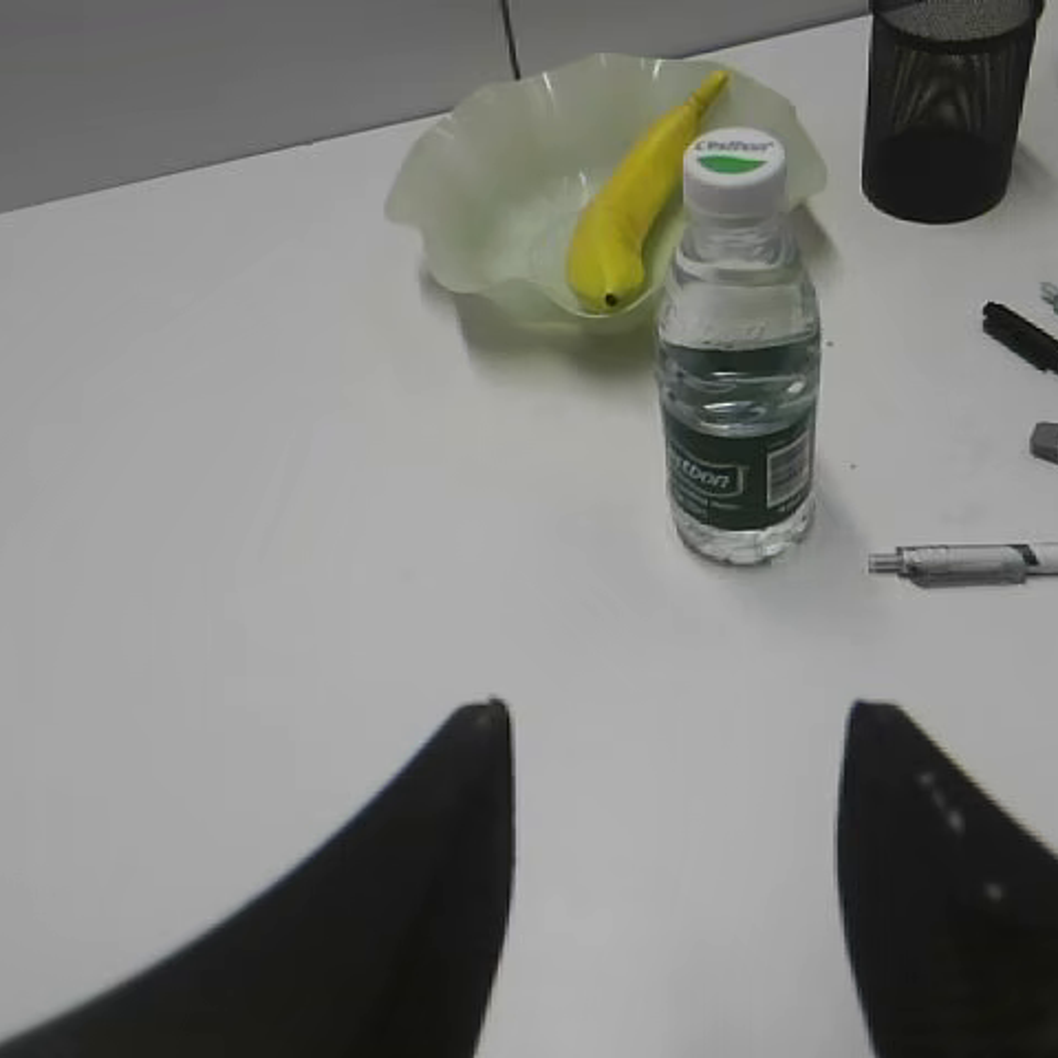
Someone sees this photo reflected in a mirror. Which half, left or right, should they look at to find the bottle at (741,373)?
Left.
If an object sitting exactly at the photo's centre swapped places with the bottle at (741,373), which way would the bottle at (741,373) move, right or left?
Left.
